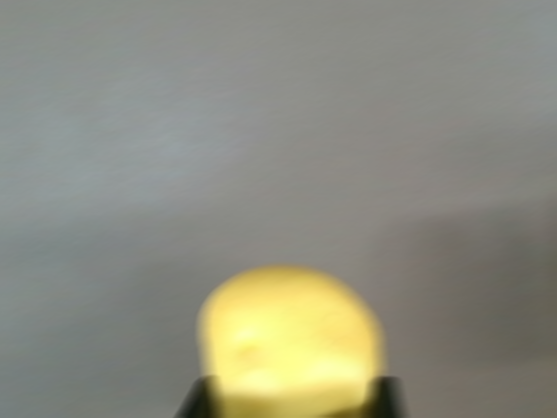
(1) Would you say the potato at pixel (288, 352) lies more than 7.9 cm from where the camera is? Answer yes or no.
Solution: Yes
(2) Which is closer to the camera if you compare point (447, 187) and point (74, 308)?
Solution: point (447, 187)
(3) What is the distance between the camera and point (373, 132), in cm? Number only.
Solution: 31.8
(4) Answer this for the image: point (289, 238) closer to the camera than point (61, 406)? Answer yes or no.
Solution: Yes
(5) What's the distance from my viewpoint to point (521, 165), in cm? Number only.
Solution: 30.1
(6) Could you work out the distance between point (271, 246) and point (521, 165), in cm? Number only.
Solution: 16.0
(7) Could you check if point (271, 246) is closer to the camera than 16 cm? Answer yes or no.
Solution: No
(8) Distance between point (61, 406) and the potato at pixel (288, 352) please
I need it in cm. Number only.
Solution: 30.8
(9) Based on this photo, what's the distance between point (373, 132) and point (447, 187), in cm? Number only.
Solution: 5.5
